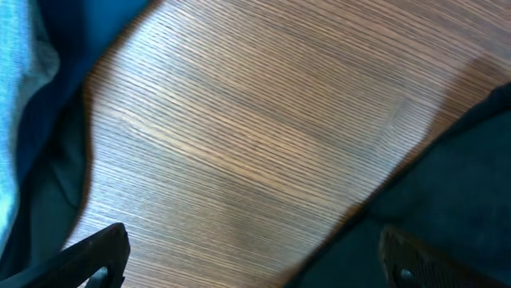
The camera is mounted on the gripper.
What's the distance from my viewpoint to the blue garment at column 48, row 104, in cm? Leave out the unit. 14.7
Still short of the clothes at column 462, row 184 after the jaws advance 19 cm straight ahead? No
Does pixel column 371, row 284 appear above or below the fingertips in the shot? Below
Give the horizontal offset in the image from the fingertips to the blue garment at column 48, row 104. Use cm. 11.8 to the left
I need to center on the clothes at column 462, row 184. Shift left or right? right
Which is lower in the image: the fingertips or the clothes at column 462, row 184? The fingertips
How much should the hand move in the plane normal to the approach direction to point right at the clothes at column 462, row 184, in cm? 15.5 to the right, 3.9 down
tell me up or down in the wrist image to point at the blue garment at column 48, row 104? up
